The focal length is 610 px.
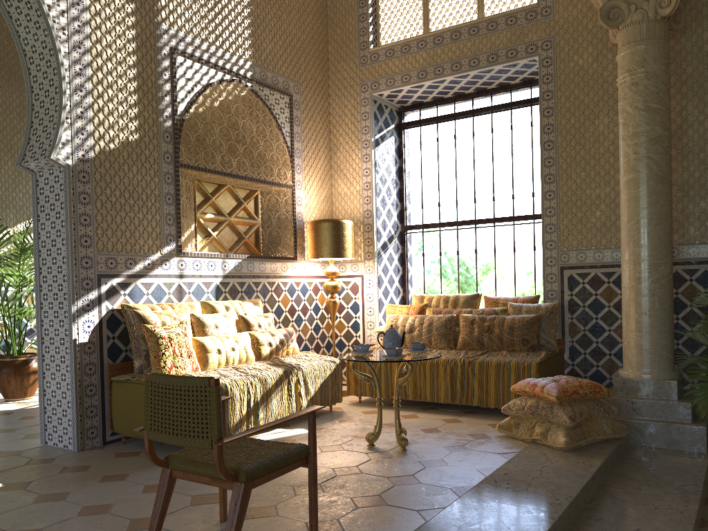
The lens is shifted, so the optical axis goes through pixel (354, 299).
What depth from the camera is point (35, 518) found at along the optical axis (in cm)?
468

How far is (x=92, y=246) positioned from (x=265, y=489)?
3.49m

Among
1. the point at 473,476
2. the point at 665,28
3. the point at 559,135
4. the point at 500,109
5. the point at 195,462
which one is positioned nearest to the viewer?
the point at 195,462

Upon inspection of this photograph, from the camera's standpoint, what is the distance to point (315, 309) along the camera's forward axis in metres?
10.4

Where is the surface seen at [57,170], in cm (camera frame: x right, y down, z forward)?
(-325, -142, 671)

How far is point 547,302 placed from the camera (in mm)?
8813

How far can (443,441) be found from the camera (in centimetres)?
671

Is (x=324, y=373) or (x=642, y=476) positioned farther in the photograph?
(x=324, y=373)

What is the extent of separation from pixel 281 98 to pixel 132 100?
114 inches

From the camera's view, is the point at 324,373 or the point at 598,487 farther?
the point at 324,373

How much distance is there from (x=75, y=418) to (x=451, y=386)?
4.60m

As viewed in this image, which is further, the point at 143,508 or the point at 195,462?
the point at 143,508

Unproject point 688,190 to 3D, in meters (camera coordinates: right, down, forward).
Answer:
(4.26, -1.39, 7.80)

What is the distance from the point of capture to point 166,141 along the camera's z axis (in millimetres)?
7739

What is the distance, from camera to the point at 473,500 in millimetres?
4851

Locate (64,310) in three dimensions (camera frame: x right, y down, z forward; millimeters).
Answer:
(-3168, 121, 6702)

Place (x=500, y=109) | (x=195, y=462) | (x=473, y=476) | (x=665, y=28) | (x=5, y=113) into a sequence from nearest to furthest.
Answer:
(x=195, y=462)
(x=473, y=476)
(x=665, y=28)
(x=500, y=109)
(x=5, y=113)

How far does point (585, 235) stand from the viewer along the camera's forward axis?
335 inches

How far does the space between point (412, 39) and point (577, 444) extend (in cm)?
686

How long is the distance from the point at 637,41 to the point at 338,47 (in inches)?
203

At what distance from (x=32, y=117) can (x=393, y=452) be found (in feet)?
17.9

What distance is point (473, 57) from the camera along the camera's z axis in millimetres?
9307

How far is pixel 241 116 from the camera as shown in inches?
350
